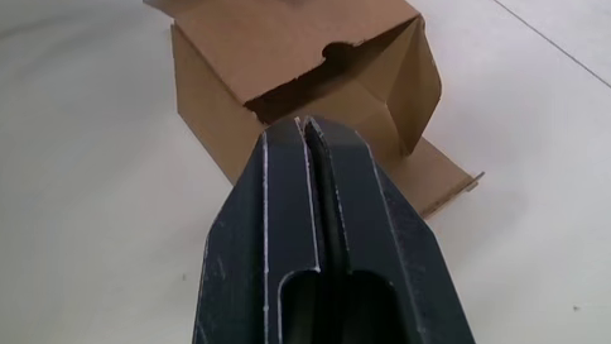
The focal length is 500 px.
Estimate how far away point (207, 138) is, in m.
0.264
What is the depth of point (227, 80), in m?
0.212
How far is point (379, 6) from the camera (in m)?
0.238
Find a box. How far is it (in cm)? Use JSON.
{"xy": [323, 55], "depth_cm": 22.7}
